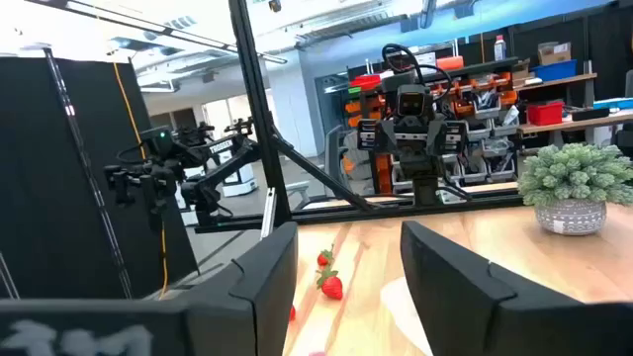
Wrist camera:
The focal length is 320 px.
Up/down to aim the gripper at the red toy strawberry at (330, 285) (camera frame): down
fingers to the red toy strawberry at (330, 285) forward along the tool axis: 29 cm
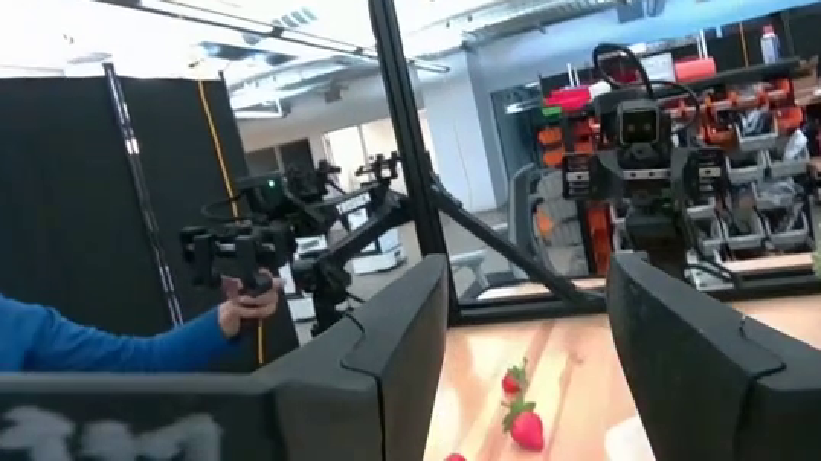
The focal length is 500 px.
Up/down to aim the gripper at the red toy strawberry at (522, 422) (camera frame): down
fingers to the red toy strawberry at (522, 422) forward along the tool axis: 26 cm
